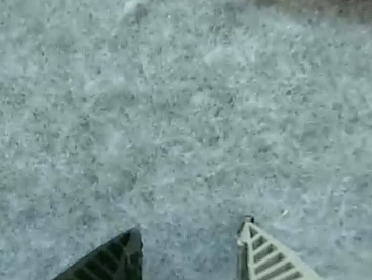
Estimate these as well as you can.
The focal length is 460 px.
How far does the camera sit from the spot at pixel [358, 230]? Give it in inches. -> 4.7 in
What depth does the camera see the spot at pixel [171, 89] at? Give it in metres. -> 0.128 m
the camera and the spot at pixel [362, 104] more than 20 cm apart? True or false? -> false
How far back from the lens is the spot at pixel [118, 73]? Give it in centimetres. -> 13.0 cm
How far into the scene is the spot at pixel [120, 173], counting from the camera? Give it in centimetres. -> 12.7 cm
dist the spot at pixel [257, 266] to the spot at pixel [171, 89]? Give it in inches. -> 2.1 in
